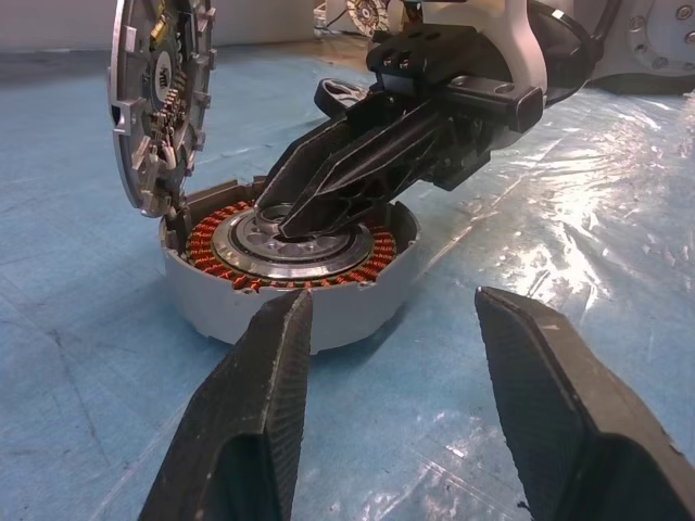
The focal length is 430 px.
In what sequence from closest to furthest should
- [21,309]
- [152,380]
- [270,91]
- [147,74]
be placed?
1. [147,74]
2. [152,380]
3. [21,309]
4. [270,91]

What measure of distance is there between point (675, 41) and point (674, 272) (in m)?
0.108

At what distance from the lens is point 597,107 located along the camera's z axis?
0.528m

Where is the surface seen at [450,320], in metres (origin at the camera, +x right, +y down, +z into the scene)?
(0.041, 0.023, 0.167)

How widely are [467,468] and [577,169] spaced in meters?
0.288

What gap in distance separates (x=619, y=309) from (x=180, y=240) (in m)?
0.181

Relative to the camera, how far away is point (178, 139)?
0.469 feet

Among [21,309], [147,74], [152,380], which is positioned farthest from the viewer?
[21,309]

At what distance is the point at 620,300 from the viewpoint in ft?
0.618

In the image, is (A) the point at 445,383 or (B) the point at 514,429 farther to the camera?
(A) the point at 445,383

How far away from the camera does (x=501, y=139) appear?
0.554 feet

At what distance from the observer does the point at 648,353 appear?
160 millimetres

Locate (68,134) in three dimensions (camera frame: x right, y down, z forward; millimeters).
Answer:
(-211, -99, 324)

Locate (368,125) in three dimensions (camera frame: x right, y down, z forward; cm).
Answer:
(1.0, -5.8, 17.9)

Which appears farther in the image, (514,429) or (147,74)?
(147,74)

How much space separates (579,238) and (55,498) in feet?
0.816

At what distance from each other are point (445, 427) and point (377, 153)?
0.300ft

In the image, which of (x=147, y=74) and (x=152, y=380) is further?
(x=152, y=380)

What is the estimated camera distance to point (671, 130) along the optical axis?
1.507ft

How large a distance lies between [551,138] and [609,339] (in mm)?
286

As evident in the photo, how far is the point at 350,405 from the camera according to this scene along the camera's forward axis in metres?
0.131

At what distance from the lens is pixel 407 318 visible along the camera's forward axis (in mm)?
167

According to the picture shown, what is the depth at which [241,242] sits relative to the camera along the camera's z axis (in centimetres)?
14.4
